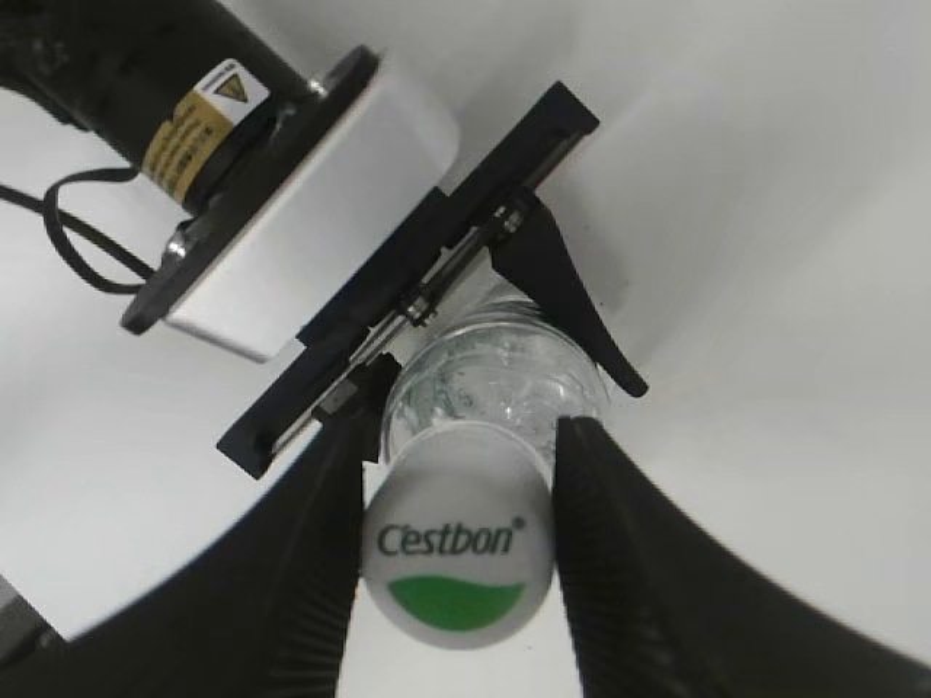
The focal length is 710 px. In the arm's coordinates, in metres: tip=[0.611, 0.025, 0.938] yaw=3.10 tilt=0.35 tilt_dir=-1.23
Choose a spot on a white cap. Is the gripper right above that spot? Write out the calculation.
White cap: at (457, 531)
Going straight down, the gripper lands at: (462, 472)
Gap right in the image ~ 0.000 m
Gap up in the image ~ -0.007 m
Image right, in the arm's axes = (cos(yaw), sin(yaw)) = (cos(3.10), sin(3.10)) = (-0.999, 0.042)
Image up, in the arm's axes = (-sin(yaw), cos(yaw)) = (-0.042, -0.999)
Move = gap right * image right + gap up * image up = 0.000 * (-0.999, 0.042) + (-0.007) * (-0.042, -0.999) = (0.000, 0.007) m
Goal = tip + move = (0.611, 0.025) + (0.000, 0.007) = (0.611, 0.032) m
Distance to move = sqrt(0.000**2 + 0.007**2) = 0.007 m
Lined up (within 0.02 m)? 0.007 < 0.02, so yes
